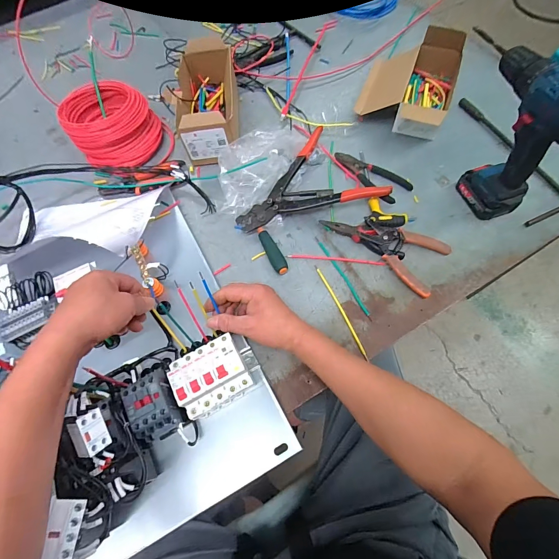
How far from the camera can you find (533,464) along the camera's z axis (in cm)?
94.7

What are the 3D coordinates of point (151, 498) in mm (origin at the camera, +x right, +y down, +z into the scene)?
(-161, 276, 400)

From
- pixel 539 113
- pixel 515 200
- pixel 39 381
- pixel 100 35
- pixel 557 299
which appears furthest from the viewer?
pixel 557 299

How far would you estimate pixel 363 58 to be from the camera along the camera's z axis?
0.747m

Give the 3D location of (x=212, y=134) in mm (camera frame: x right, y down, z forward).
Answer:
(-123, -267, 588)

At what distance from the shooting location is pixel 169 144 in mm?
680

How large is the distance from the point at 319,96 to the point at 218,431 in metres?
0.694

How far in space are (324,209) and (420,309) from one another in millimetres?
236

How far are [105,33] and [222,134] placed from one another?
59.4 centimetres

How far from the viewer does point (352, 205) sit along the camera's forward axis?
1.888 ft

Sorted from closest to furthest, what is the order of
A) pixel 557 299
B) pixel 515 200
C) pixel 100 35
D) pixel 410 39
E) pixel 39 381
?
pixel 39 381, pixel 515 200, pixel 410 39, pixel 100 35, pixel 557 299

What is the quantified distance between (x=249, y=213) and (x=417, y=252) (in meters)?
0.294

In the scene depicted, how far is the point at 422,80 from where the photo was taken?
2.181 feet

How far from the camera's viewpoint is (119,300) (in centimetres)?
35.0

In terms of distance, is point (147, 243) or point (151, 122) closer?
point (147, 243)

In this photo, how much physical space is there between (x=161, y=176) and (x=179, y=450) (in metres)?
0.499

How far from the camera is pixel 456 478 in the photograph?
0.326m

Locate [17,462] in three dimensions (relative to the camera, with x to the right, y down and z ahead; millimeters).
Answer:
(-191, 134, 233)

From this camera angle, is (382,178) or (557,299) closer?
(382,178)

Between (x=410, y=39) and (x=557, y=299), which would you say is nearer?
(x=410, y=39)

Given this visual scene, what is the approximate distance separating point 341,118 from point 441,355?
2.687 ft

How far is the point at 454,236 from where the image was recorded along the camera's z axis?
1.788 feet

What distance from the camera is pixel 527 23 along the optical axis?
1.222 m
